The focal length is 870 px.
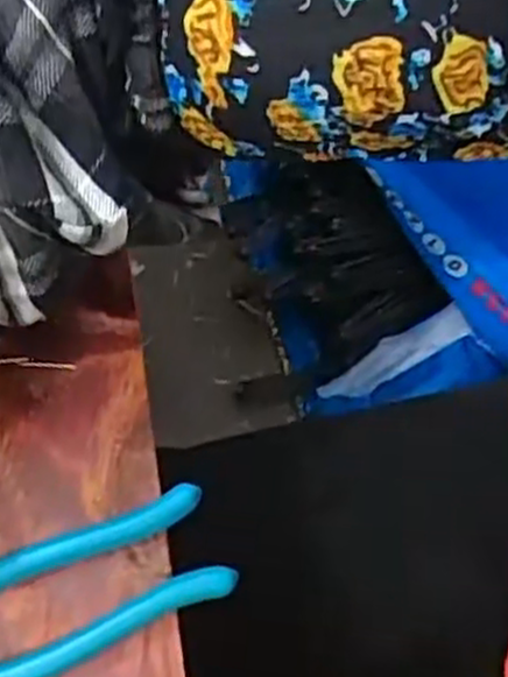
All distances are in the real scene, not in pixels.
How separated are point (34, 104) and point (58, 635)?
17.6cm

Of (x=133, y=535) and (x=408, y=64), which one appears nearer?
(x=408, y=64)

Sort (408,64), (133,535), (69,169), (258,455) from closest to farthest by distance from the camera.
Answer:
(408,64), (69,169), (133,535), (258,455)

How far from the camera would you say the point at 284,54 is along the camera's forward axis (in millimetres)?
204

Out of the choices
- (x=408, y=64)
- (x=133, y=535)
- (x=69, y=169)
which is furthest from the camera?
(x=133, y=535)

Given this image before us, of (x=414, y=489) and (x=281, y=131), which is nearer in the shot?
(x=281, y=131)

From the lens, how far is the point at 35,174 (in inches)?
8.31

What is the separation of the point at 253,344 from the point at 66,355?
81.5 cm

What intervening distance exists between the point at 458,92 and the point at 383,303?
0.845 m

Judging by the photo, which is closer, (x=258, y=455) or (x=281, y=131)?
(x=281, y=131)

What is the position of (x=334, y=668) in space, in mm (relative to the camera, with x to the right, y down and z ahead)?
(40, 171, 476)

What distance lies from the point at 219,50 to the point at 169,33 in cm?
1.7

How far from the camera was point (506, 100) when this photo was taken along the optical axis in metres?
0.198

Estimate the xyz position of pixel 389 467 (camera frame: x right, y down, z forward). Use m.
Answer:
(0.071, 0.069, 0.488)

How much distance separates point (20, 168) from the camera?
20.9 cm

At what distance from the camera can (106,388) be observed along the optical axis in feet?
1.055

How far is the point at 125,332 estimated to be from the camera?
1.086 feet

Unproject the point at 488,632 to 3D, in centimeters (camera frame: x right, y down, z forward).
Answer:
(11.9, 15.0, 47.9)

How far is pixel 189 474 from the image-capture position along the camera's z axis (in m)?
0.474

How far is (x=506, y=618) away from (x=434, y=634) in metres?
0.038

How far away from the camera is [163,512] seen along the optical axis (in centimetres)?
29.6

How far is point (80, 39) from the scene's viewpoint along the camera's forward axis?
0.217 m

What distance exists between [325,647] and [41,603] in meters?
0.221
